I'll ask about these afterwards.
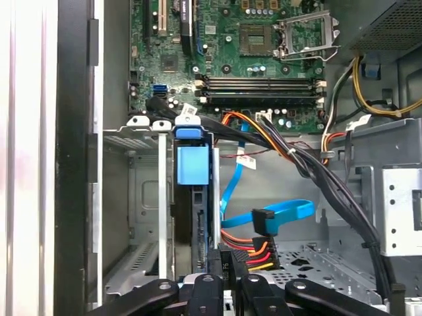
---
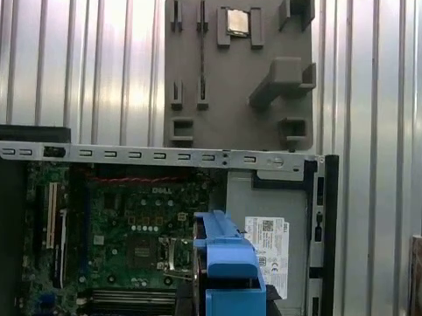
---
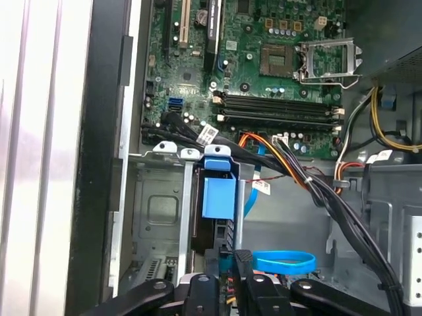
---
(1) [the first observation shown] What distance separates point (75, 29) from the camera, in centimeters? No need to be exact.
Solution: 16
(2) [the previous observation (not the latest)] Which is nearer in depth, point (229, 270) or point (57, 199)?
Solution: point (229, 270)
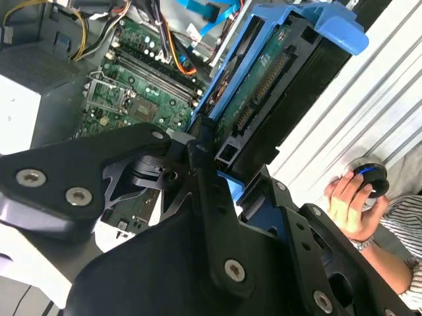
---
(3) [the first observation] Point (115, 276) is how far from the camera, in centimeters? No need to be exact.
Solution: 21
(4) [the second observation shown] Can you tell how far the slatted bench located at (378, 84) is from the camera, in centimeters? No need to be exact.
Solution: 51
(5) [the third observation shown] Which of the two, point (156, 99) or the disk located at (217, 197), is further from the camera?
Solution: point (156, 99)
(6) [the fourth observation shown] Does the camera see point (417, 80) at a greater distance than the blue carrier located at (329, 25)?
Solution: yes
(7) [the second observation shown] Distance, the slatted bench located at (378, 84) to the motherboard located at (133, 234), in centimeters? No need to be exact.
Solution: 41
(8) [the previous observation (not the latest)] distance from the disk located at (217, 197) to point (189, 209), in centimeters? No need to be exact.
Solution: 2
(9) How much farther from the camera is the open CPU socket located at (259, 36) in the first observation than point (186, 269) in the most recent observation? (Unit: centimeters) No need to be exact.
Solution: 26
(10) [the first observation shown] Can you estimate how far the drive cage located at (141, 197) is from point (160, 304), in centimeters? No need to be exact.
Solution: 24
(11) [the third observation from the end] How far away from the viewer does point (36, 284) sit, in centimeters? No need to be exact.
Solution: 45
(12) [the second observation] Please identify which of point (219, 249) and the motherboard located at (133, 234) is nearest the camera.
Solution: point (219, 249)
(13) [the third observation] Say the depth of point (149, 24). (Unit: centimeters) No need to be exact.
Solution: 31
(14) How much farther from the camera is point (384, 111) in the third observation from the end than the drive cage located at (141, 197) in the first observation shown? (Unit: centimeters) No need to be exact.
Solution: 18
